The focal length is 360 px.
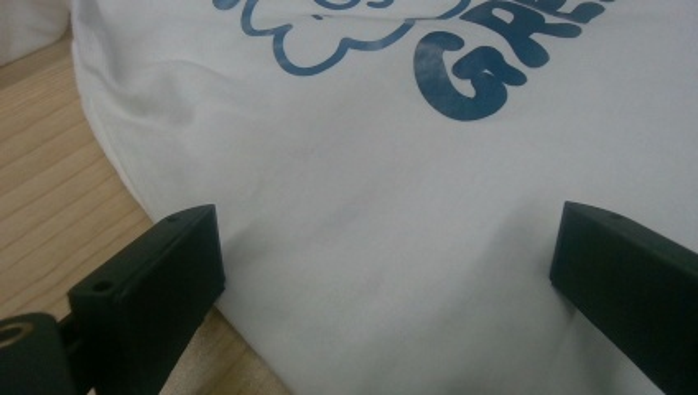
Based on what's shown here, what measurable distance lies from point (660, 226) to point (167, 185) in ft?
0.467

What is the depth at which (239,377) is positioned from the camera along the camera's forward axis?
3.43 inches

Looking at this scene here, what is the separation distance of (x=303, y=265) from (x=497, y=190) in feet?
0.206

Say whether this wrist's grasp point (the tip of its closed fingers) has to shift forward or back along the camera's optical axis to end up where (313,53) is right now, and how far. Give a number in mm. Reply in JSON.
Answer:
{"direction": "forward", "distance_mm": 26}

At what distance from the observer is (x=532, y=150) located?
0.116 m

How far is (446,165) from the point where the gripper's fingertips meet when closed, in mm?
27

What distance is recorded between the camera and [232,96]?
0.128m

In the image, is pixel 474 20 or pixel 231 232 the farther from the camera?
pixel 474 20

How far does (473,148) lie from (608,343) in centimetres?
6.4

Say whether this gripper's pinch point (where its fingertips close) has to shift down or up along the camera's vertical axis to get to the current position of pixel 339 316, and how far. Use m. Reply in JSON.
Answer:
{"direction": "down", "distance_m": 0.025}

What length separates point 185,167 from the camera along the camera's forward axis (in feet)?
0.360

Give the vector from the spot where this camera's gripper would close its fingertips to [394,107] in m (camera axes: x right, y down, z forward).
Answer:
(0.006, -0.038, 0.012)

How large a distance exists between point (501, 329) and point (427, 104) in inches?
2.99

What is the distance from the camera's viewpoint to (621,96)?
127 millimetres

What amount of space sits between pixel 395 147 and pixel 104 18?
134 mm

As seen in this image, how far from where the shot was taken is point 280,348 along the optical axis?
0.294 feet

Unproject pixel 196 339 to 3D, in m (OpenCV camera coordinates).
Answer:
(-0.039, 0.037, 0.091)

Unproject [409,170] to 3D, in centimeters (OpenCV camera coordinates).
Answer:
(1.9, -0.8, 11.3)

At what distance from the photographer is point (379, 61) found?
0.135 metres

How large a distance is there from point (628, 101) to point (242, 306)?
0.146m

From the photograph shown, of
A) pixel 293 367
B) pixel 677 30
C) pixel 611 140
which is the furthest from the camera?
pixel 677 30

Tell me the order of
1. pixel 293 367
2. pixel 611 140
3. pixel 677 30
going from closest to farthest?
pixel 293 367, pixel 611 140, pixel 677 30

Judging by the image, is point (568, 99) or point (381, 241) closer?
point (381, 241)

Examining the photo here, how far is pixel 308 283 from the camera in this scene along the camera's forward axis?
3.82 inches

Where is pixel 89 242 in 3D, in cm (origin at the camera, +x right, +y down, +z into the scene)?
(-7.5, 1.3, 10.3)

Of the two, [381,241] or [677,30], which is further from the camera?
[677,30]

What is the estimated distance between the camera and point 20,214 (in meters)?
0.107
